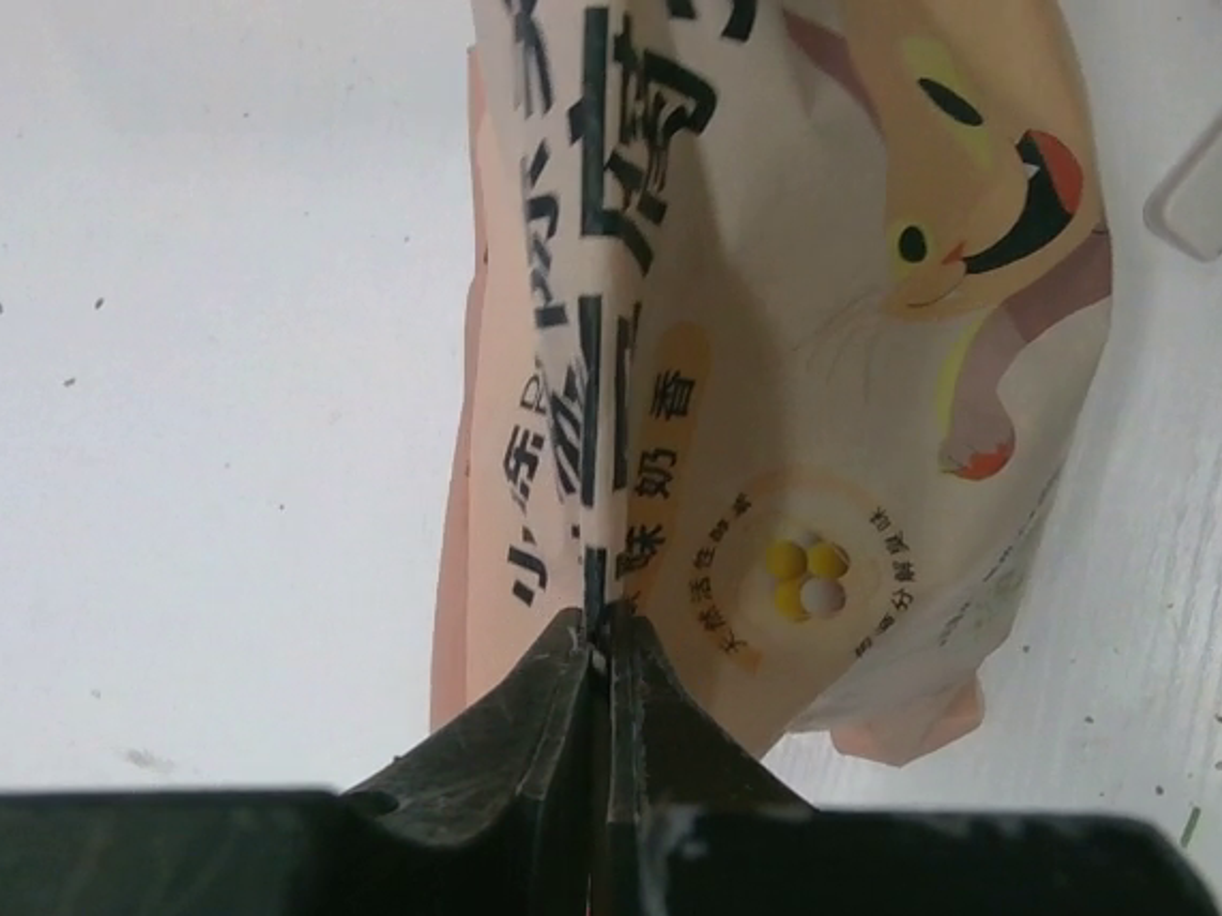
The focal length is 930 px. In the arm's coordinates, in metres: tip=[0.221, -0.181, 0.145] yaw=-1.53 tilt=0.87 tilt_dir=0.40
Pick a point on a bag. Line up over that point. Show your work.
Bag: pixel (790, 309)
Where the gripper would land: (810, 539)
Gap right in the image ≈ 0.026 m (as if seen from straight overhead; perspective puts the point's pixel left of the landing spot)
Gap up in the image ≈ 0.051 m
Image right, in the arm's axes = (cos(yaw), sin(yaw)) = (cos(-1.53), sin(-1.53)) = (0.041, -0.999)
Image up, in the arm's axes = (-sin(yaw), cos(yaw)) = (0.999, 0.041)
Move = gap right * image right + gap up * image up = 0.026 * (0.041, -0.999) + 0.051 * (0.999, 0.041) = (0.052, -0.024) m
Target = tip + move = (0.221, -0.181) + (0.052, -0.024) = (0.273, -0.205) m
Distance to move = sqrt(0.052^2 + (-0.024)^2) = 0.057 m
Lined up before moving (within 0.02 m)? 0.057 >= 0.02, so no
